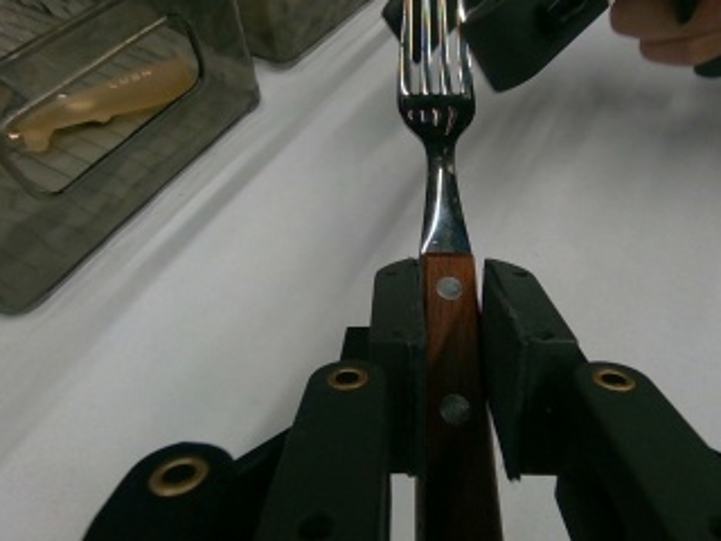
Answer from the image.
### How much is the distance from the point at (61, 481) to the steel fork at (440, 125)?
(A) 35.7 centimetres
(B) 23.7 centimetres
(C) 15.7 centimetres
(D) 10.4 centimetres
C

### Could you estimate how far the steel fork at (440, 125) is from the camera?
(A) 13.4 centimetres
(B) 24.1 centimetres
A

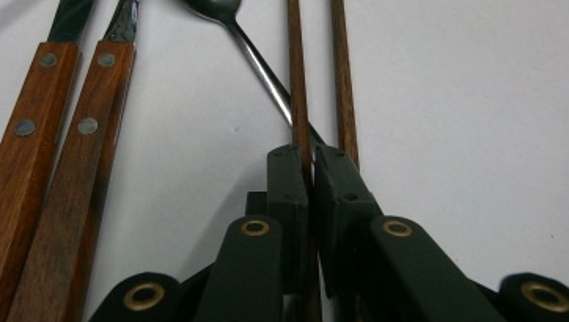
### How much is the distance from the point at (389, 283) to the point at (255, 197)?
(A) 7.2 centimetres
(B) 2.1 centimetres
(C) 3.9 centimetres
C

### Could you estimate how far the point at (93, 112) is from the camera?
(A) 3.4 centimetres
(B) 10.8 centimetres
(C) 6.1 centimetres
B

